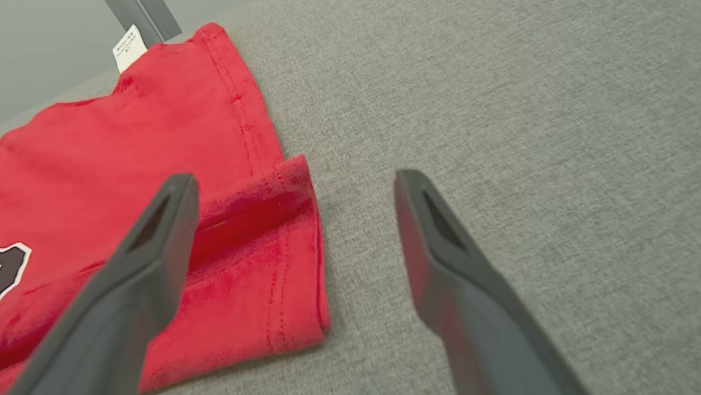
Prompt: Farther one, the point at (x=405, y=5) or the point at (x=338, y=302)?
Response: The point at (x=405, y=5)

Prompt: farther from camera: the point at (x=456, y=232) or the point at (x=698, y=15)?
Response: The point at (x=698, y=15)

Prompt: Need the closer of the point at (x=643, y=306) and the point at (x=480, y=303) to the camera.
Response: The point at (x=480, y=303)

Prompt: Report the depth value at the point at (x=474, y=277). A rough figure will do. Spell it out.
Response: Eight centimetres

